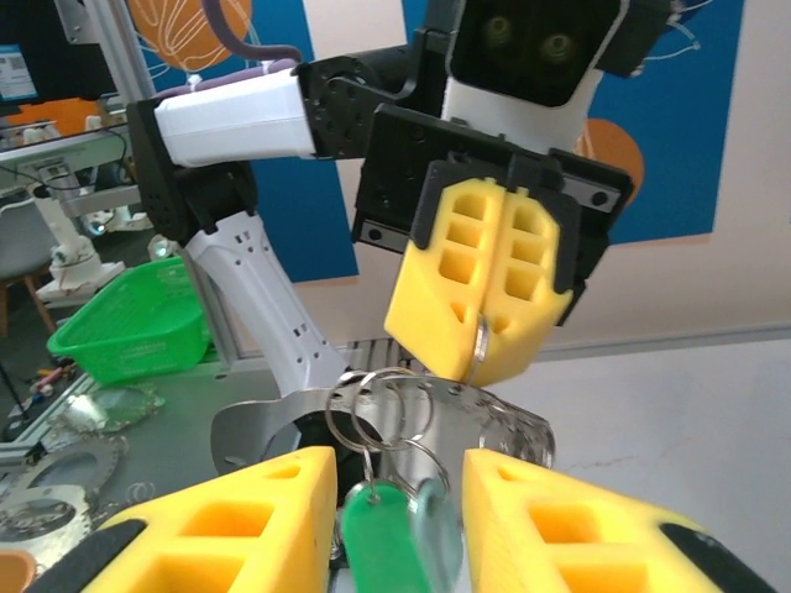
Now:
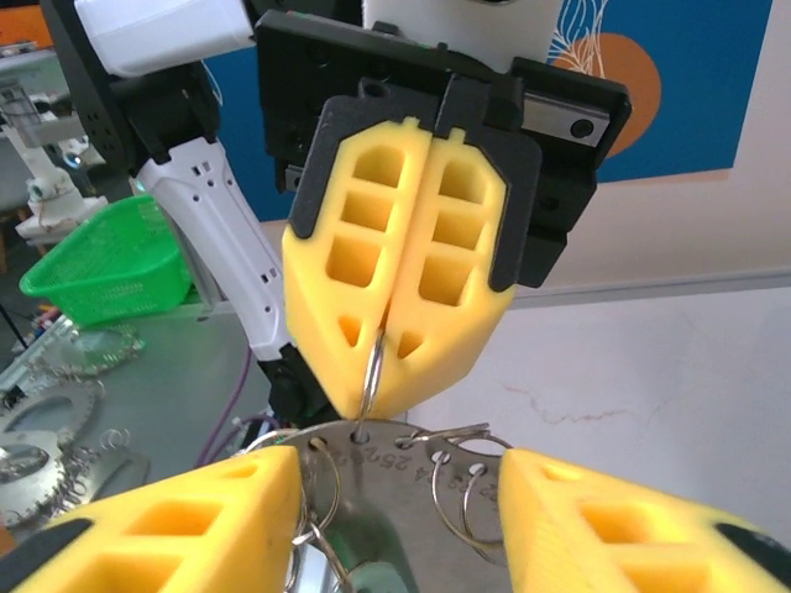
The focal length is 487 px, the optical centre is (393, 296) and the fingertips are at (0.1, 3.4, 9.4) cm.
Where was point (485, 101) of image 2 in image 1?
[539, 171]
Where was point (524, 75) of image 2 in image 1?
[559, 159]
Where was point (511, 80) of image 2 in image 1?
[553, 160]
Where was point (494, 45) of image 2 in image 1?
[535, 138]
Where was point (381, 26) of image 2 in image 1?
[456, 120]
